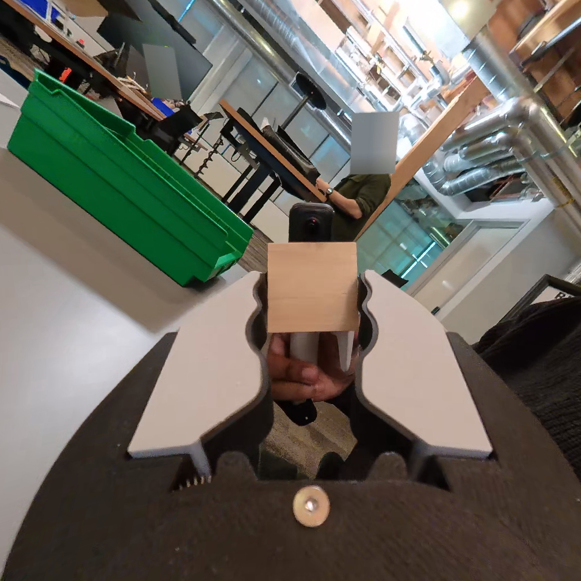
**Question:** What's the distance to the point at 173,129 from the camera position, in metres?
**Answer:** 3.383

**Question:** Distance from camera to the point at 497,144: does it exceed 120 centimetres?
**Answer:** Yep.

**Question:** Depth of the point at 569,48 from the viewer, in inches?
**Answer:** 90.4

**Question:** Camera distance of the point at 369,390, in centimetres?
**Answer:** 7.1

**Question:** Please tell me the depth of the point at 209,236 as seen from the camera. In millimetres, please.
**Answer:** 413

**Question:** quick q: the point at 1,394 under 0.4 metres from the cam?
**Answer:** Yep.

